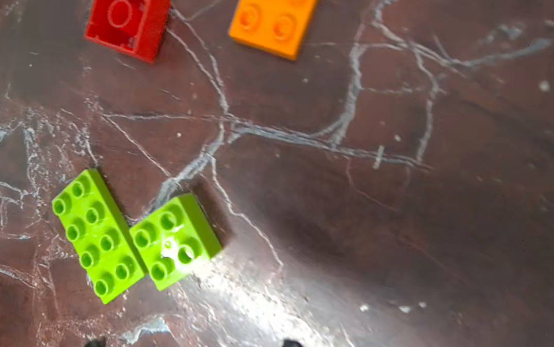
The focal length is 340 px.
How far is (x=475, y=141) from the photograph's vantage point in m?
0.157

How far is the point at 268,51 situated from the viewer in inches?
6.29

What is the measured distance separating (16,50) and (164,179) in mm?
131

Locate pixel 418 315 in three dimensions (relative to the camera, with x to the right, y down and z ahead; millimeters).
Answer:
(54, 54, 163)

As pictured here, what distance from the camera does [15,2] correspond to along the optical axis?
0.604 ft

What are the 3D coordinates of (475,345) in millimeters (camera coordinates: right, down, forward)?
(73, 62, 161)

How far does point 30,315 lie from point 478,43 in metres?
0.269

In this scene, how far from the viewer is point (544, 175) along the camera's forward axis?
155 mm

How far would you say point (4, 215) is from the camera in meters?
0.192

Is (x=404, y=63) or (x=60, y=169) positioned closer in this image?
(x=404, y=63)

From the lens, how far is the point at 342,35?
16.1 cm

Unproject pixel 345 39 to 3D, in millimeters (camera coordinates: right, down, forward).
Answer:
(27, -55, 161)

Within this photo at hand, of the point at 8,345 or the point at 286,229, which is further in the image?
the point at 8,345

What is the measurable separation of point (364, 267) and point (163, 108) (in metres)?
0.119

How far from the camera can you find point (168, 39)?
0.172m

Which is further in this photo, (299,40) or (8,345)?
(8,345)

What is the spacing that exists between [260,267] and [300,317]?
2.7 cm

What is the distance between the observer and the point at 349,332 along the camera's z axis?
0.167 m

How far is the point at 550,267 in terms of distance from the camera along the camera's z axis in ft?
0.513

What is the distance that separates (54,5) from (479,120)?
8.80 inches
